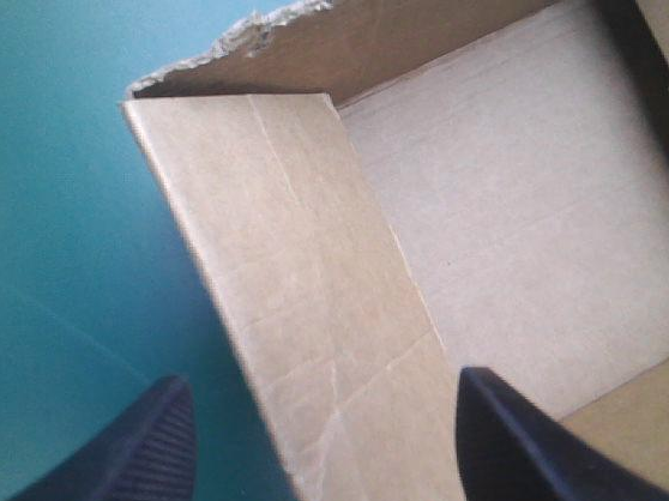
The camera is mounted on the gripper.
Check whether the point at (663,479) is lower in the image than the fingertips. Yes.
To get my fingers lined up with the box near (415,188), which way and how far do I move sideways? Looks like 5 centimeters right.
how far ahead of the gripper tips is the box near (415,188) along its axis It's 17 centimeters.
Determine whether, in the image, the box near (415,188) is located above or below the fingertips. The box near (415,188) appears above the fingertips in the image.
